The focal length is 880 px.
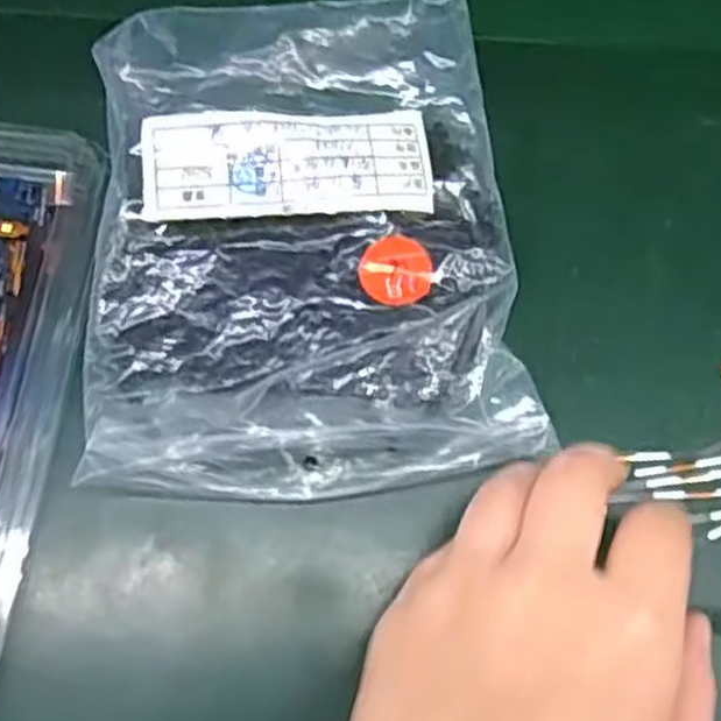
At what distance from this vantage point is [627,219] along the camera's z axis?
0.32 metres

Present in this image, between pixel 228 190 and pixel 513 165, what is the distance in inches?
4.05

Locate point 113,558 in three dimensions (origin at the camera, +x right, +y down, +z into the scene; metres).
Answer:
(-0.077, 0.062, 0.274)

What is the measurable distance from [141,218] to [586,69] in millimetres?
178

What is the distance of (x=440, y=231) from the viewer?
0.30m

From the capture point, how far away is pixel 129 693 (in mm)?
264

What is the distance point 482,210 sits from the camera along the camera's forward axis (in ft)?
1.01

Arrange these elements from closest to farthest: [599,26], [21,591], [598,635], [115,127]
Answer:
[598,635] → [21,591] → [115,127] → [599,26]

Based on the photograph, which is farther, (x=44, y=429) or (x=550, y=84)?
(x=550, y=84)

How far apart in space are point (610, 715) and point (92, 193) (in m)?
0.23

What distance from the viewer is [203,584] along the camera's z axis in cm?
27.4

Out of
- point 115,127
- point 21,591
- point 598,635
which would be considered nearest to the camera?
point 598,635

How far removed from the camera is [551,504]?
22.5cm

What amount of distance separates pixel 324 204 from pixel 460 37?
8.7 centimetres

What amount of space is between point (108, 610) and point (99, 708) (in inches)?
1.09

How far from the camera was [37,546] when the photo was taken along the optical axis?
10.70 inches

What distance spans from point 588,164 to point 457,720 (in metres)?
0.21

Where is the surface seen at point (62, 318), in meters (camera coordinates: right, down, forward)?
(-0.100, -0.014, 0.293)

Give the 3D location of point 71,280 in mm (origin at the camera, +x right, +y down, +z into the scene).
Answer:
(-99, -27, 297)

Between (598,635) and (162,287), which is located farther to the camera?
(162,287)

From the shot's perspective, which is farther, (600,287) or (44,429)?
(600,287)

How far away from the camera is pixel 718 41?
34.4 centimetres

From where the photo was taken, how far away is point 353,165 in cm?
29.6
